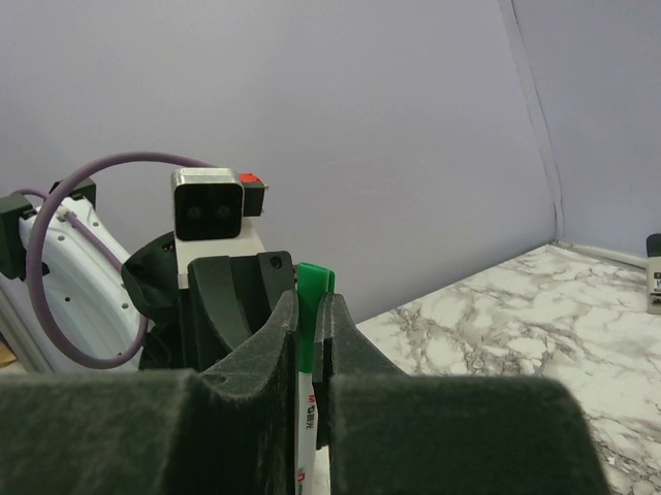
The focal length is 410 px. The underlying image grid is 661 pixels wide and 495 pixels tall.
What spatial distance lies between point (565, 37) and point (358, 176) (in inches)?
16.45

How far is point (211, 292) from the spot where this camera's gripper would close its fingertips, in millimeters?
94

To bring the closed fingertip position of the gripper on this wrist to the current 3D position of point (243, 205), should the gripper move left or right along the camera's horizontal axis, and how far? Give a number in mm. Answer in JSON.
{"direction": "left", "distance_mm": 50}

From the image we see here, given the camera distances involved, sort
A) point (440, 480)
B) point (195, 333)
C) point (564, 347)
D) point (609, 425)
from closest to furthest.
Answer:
1. point (440, 480)
2. point (195, 333)
3. point (609, 425)
4. point (564, 347)

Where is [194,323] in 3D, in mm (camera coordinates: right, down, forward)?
(-77, 41, 227)

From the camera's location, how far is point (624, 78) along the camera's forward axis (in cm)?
60.5

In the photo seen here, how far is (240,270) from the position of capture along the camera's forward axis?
9.58 inches

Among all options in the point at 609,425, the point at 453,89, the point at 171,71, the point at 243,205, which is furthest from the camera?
the point at 453,89

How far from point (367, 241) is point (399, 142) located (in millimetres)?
199

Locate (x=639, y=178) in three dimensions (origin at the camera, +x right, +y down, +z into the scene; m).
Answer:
(0.492, -0.113, 0.643)

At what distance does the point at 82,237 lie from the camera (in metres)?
0.39

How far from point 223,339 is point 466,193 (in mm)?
719

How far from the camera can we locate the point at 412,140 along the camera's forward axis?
2.535 ft

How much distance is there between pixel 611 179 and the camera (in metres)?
0.70

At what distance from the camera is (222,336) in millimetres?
205

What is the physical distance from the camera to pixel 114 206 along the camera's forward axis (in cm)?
68.3

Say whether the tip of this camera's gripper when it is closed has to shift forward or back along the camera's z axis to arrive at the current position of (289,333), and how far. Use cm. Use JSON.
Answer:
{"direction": "back", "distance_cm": 4.8}

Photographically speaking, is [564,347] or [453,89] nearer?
[564,347]

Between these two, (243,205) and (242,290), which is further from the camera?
(243,205)

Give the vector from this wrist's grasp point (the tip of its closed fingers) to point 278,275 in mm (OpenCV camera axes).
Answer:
(-25, -2, 94)

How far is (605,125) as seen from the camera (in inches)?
26.26

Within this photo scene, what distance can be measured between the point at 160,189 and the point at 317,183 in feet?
0.90

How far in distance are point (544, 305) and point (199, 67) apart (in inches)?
26.94

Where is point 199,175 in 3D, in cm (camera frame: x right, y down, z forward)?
(-8.0, -4.5, 24.6)

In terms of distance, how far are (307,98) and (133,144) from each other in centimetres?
30.3

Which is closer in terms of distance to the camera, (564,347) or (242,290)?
(242,290)

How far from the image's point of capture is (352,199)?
2.548ft
